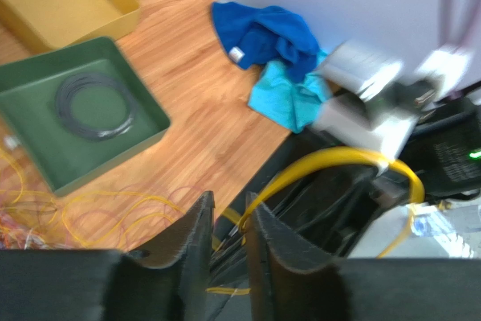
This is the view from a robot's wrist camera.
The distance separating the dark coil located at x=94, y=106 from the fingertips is 0.409 m.
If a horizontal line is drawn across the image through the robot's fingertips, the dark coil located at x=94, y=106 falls above it.
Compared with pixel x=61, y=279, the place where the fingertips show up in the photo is higher.
